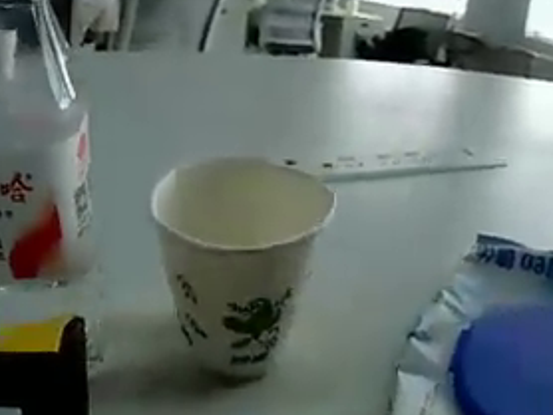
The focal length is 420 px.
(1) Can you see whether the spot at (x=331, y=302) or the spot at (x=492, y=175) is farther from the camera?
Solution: the spot at (x=492, y=175)
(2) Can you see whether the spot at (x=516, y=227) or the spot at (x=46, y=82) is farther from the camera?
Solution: the spot at (x=516, y=227)
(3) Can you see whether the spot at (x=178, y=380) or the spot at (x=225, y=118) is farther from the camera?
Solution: the spot at (x=225, y=118)
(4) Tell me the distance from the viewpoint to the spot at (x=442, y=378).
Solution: 17.3cm
